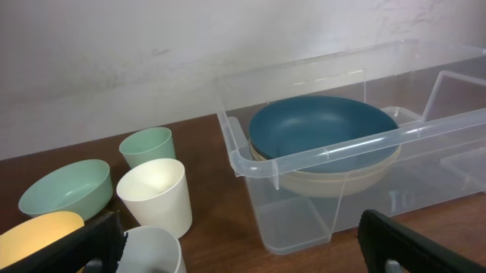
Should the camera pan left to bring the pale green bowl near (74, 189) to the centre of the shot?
yes
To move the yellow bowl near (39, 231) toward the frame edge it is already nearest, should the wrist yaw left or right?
right
